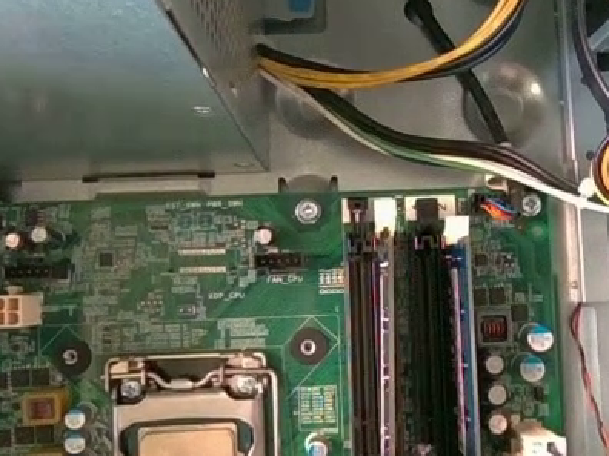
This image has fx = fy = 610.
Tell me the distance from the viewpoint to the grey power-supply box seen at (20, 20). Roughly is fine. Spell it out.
nine centimetres

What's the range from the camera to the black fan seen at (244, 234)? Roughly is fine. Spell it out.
no black fan in this image

